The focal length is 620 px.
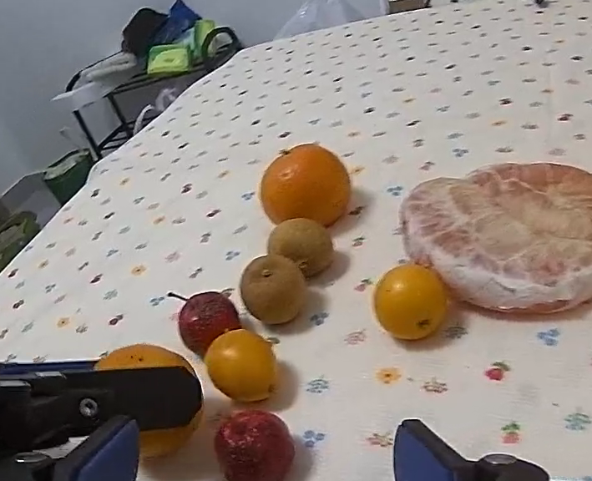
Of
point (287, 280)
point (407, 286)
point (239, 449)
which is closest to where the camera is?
point (239, 449)

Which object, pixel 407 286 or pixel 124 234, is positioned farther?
pixel 124 234

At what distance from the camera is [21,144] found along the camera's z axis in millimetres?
2682

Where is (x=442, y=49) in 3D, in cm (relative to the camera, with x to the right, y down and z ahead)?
(11.0, -14.4, 44.7)

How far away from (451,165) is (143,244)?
0.17 meters

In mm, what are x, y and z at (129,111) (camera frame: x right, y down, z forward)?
(-595, -469, 2159)

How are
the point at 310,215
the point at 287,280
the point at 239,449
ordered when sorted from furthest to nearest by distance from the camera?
the point at 310,215, the point at 287,280, the point at 239,449

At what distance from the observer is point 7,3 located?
2.21 meters

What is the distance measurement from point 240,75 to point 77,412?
456mm

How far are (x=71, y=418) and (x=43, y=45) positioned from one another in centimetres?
249.1

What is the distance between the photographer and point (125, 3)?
2.06 m

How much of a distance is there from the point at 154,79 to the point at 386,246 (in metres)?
1.84

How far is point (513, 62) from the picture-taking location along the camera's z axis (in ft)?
1.26

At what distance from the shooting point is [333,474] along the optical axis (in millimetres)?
178

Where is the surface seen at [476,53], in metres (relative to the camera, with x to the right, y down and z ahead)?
(0.129, -0.134, 0.421)

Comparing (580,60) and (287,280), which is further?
(580,60)

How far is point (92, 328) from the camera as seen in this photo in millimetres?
289

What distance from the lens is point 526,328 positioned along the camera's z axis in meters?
0.20

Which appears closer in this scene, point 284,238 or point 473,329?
point 473,329

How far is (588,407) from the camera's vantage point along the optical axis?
6.48 inches

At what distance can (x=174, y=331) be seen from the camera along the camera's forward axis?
265mm

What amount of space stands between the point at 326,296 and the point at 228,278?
0.06 m

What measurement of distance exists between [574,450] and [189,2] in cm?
206.1
